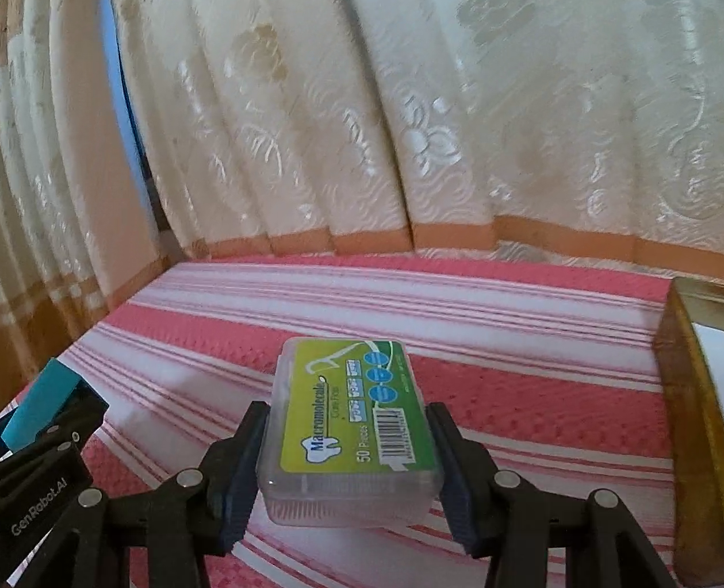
In the comparison between pixel (120, 281) and pixel (184, 247), the closer to the camera is pixel (120, 281).
In the comparison between the green label near (355, 429) and pixel (251, 572), the closer to the camera is the green label near (355, 429).
In the comparison between pixel (605, 326) and pixel (152, 262), the closer to the camera is pixel (605, 326).
